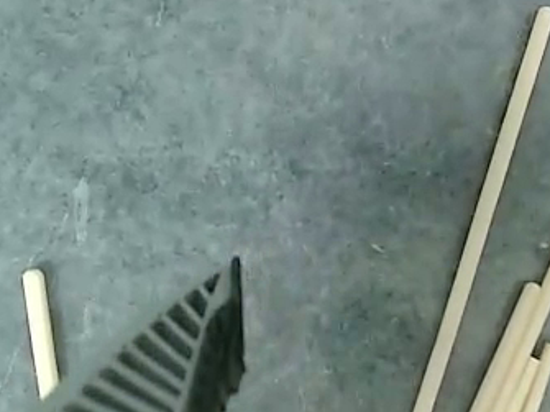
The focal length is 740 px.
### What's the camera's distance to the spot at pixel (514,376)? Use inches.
9.8 inches.

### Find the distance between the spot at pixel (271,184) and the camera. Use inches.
9.0 inches.

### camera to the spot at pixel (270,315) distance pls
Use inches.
9.2 inches.

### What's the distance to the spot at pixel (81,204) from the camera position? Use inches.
8.6 inches.

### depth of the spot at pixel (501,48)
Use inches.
9.3 inches.

